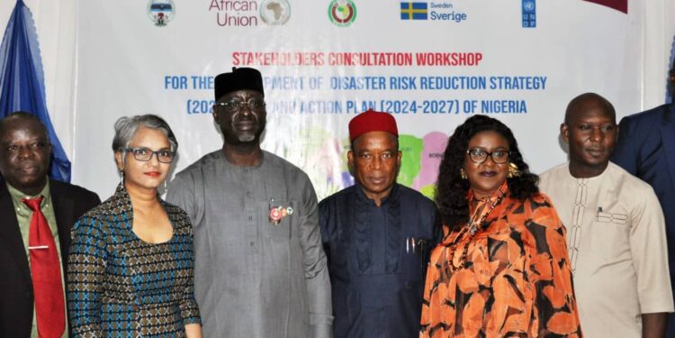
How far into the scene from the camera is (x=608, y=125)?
3711mm

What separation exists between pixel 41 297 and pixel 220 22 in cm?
228

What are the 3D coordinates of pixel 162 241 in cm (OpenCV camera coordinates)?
(-72, 30, 296)

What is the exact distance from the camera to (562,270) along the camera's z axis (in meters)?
2.97

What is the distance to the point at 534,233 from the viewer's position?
297 centimetres

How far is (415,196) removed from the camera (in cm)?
365

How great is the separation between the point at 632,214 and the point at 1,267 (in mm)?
3010

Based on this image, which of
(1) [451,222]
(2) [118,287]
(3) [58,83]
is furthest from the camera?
(3) [58,83]

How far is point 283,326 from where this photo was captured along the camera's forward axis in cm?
347

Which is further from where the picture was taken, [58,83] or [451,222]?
[58,83]

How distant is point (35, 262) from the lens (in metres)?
3.28

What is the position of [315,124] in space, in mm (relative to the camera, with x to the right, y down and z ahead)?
(-149, -299, 4863)

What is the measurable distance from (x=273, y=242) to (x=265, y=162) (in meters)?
0.43

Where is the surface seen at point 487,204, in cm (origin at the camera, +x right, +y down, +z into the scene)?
(66, 15, 316)

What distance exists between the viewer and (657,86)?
499 centimetres

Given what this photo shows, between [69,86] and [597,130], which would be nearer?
[597,130]

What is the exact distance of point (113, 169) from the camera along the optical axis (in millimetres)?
4789

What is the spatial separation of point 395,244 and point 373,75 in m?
1.68

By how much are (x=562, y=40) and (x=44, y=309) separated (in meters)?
3.68

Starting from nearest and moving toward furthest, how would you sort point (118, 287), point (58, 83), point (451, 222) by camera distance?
1. point (118, 287)
2. point (451, 222)
3. point (58, 83)

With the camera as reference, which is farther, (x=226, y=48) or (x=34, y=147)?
(x=226, y=48)

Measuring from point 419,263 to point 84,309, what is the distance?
156cm

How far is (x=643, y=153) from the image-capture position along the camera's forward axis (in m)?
4.03
